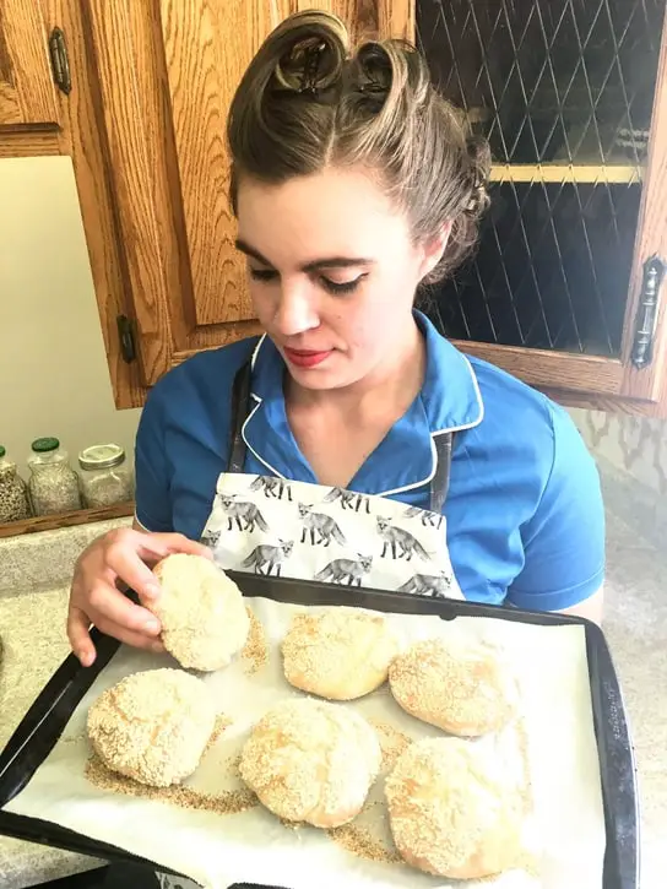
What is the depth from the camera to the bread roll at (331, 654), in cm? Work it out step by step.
Opposite edges: (281, 651), (396, 651)
True size parallel to the image plane: about 11.6 cm
Size in pixels = 396 - 281 = 115 px
Focal length: about 760 px
Distance = focal length * true size / size in pixels = 760 * 11.6 / 115 = 76.7 cm
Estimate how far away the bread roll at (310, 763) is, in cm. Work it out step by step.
Opposite edges: (239, 761), (382, 761)
True size parallel to the image plane: about 12.6 cm
Size in pixels = 382 - 239 = 143 px
Distance = focal length * true size / size in pixels = 760 * 12.6 / 143 = 67.0 cm
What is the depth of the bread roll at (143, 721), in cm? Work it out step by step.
Opposite edges: (86, 726), (215, 726)
True size parallel to the image plane: about 11.8 cm
Size in pixels = 215 - 86 = 129 px
Distance = focal length * true size / size in pixels = 760 * 11.8 / 129 = 69.5 cm
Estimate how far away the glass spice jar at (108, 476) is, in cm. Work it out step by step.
Opposite edges: (104, 444), (104, 508)
True size parallel to the image plane: about 12.7 cm
Size in pixels = 508 - 444 = 64 px
Distance = focal length * true size / size in pixels = 760 * 12.7 / 64 = 150.8 cm
